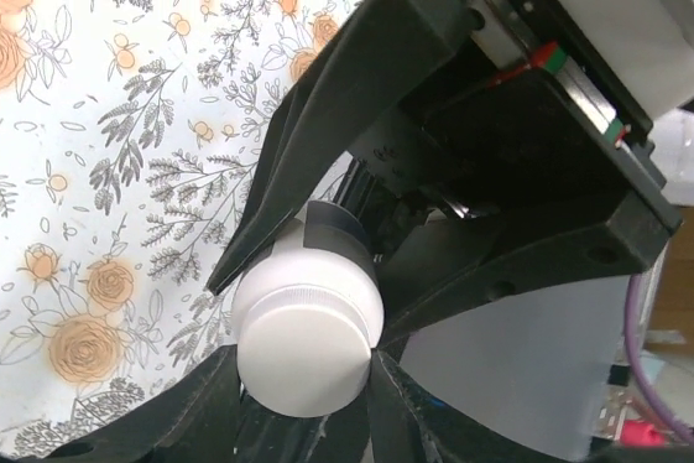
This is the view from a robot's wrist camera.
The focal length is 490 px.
> would 30 mm of forward travel leave the gripper short of the leaf at x=19, y=347
[A] Yes
[B] No
A
> If you want to line up with the leaf at x=19, y=347, is it a left or a right move?
[A] right
[B] left
B
